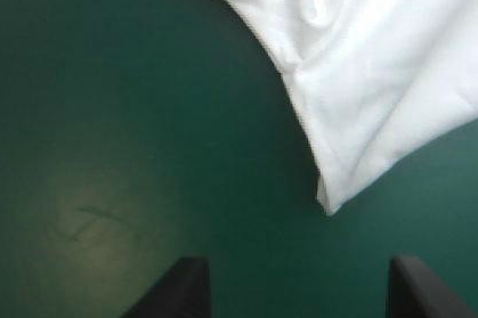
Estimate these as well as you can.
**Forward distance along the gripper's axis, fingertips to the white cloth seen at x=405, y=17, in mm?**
About 108 millimetres along the axis.

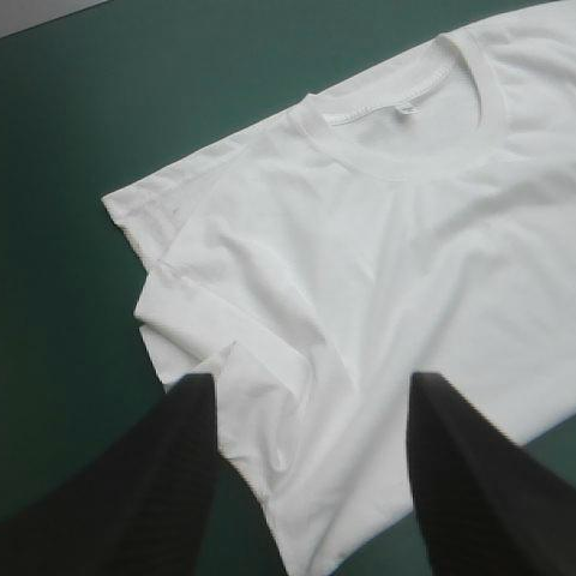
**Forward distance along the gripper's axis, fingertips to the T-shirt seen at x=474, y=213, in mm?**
About 351 millimetres along the axis.

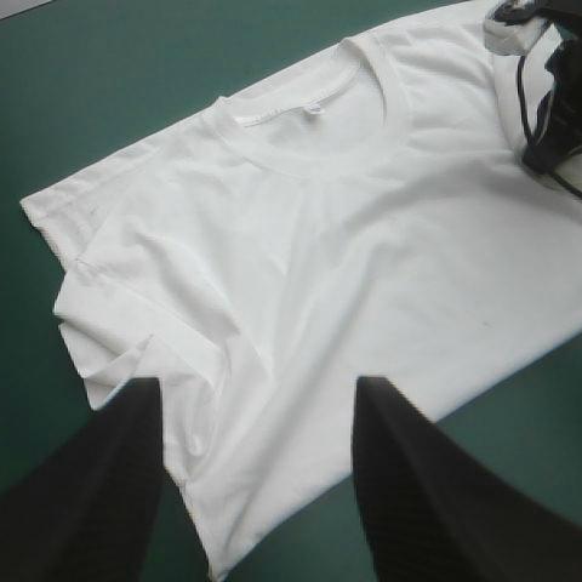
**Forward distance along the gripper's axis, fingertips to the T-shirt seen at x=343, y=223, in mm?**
About 365 millimetres along the axis.

